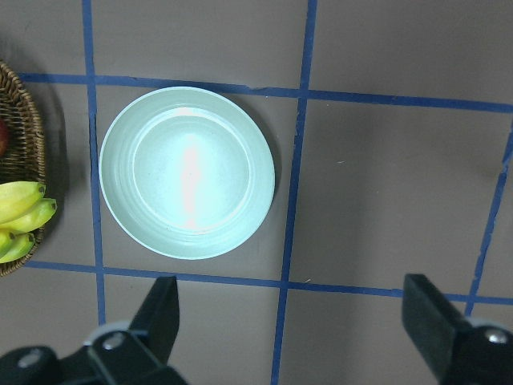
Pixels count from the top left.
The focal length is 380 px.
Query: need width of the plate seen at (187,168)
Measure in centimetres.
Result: 19.3cm wide.
